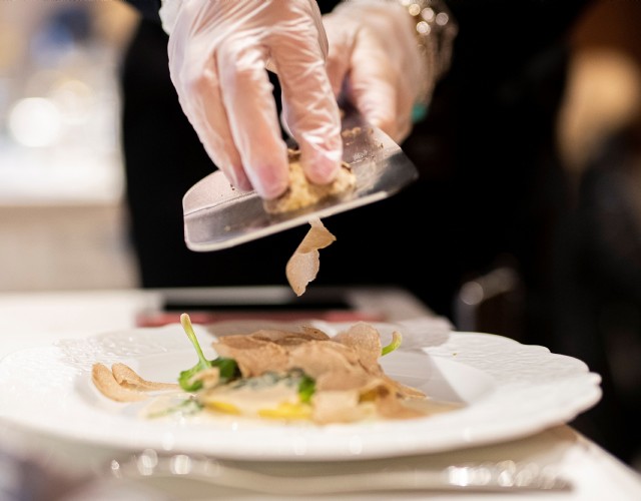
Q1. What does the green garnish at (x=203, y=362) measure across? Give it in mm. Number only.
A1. 24

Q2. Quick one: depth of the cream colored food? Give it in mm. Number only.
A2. 539

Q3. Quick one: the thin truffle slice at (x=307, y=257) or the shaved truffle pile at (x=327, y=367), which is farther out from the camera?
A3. thin truffle slice

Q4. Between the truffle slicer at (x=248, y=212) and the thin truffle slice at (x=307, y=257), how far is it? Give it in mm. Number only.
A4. 51

